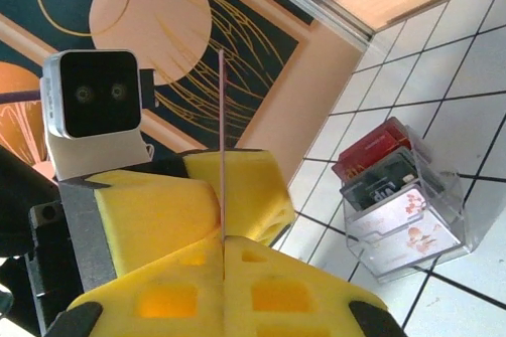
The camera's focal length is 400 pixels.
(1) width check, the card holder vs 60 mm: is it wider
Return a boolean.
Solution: True
